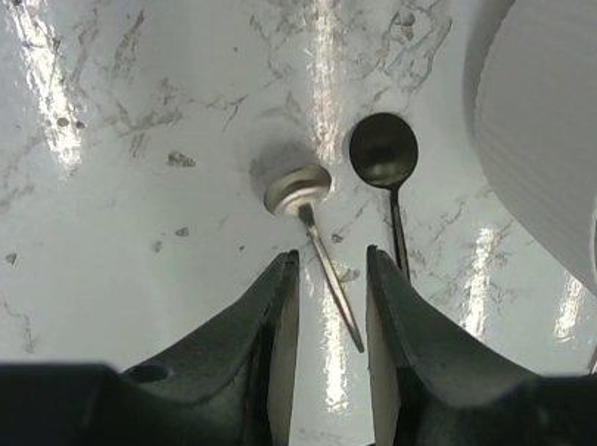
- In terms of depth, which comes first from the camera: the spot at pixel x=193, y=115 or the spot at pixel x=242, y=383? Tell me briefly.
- the spot at pixel x=242, y=383
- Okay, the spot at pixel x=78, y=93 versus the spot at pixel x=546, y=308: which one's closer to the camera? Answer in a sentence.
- The closer one is the spot at pixel x=78, y=93.
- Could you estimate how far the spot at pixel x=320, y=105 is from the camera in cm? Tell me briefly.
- Around 23.2 centimetres.
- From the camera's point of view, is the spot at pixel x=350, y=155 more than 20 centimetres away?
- yep
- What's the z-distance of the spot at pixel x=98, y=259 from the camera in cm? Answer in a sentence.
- I'd estimate 24.3 centimetres.
